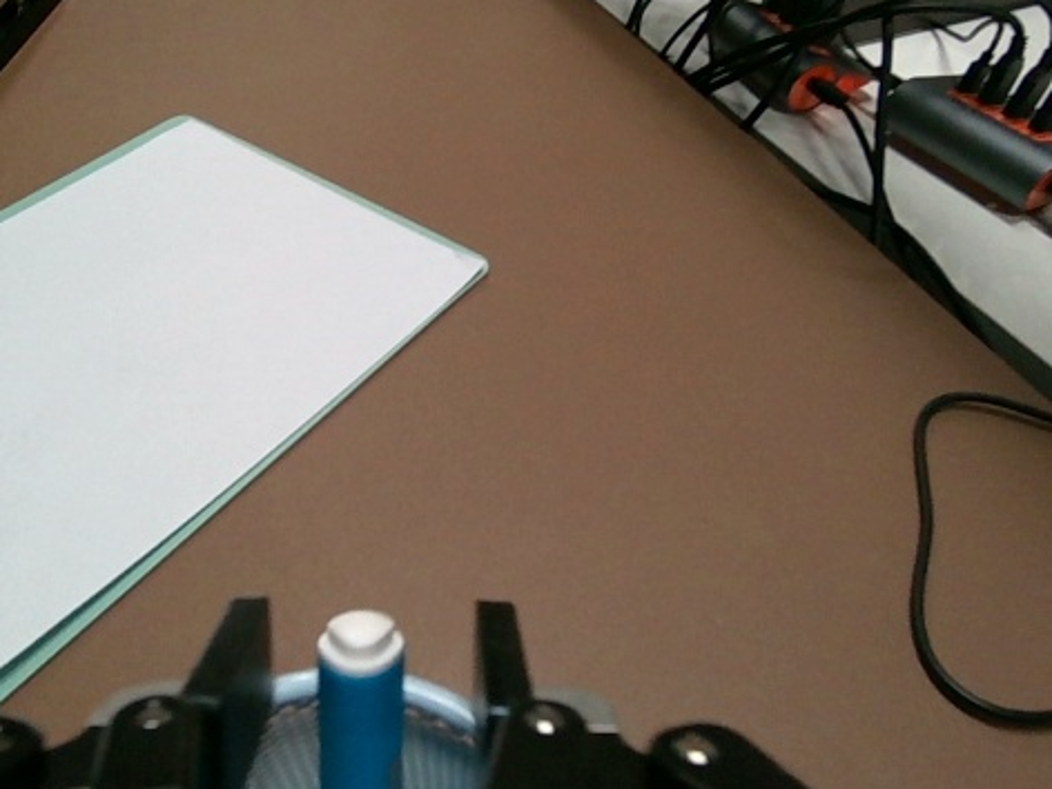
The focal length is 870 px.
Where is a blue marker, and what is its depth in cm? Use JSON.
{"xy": [357, 736], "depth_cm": 14.2}
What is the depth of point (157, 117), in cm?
49.7
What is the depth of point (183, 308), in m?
0.378
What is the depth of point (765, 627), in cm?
27.1
